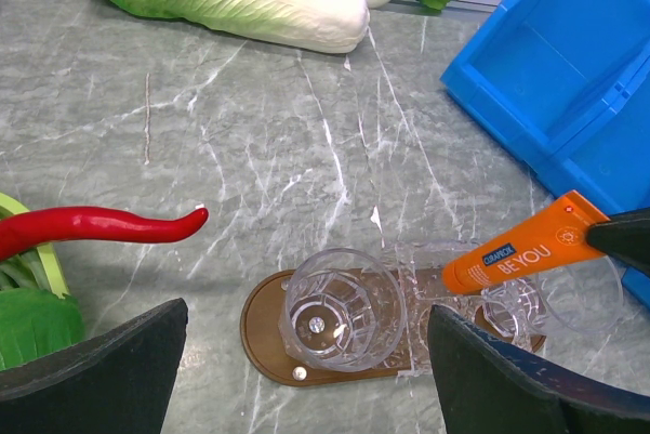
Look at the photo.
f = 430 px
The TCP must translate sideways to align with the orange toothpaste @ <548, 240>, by 14 centimetres to the right.
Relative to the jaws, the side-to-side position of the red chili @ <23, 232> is 18 centimetres to the left.
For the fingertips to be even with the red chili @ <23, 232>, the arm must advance 10 centimetres.
